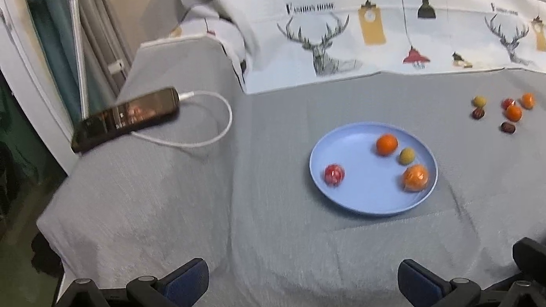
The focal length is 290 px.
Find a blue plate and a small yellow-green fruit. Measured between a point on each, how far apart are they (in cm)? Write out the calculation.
Blue plate: pixel (353, 199), depth ≈ 42.0 cm
Small yellow-green fruit: pixel (407, 156), depth ≈ 44.8 cm
Offset across the image ≈ 11.7 cm
Depth offset = 44.8 - 42.0 = 2.8 cm
Total distance = √(offset across the image² + depth offset²) = √(11.7² + 2.8²) = 12.0 cm
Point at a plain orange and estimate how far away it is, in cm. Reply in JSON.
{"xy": [386, 144], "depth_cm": 45.8}
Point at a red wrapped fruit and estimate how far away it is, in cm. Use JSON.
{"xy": [333, 175], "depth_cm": 42.9}
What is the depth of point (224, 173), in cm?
41.3
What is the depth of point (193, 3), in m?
0.622
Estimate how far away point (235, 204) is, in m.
0.432
